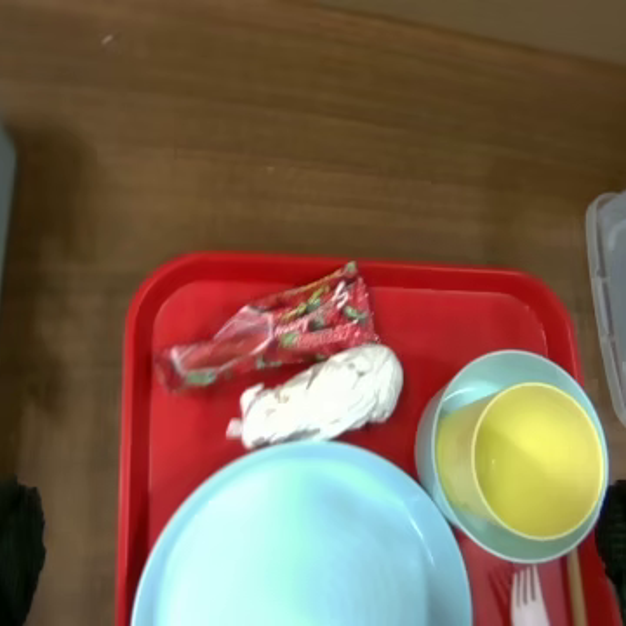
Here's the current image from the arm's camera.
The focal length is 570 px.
(1) If the end effector wanted to touch the plate at (306, 541), how should it shift along each of its own axes? Roughly is fine.
Solution: 1 cm to the left, 18 cm down, 16 cm forward
(2) Tell me whether the yellow cup is left or right of the end effector.
Solution: Right
(3) What's the approach-axis offset to the crinkled red wrapper from the fingertips? Roughly is fine.
Solution: Roughly 23 cm
(4) With 20 cm more along my pointing direction, would I still be short of the yellow cup? (yes/no)
Solution: No
